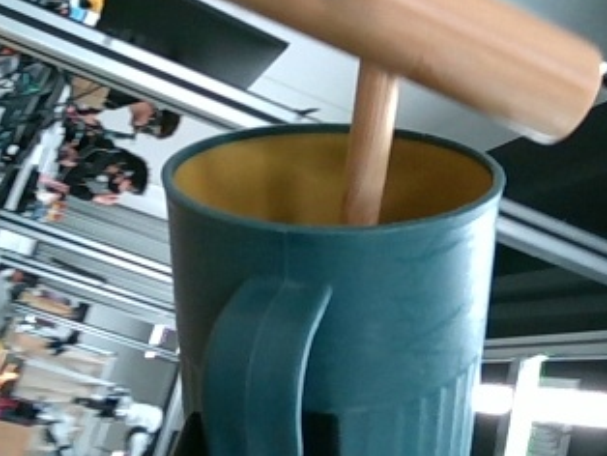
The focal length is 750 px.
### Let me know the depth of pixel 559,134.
0.165 metres

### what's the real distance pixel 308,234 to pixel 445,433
0.059 metres

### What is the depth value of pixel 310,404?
0.150 metres

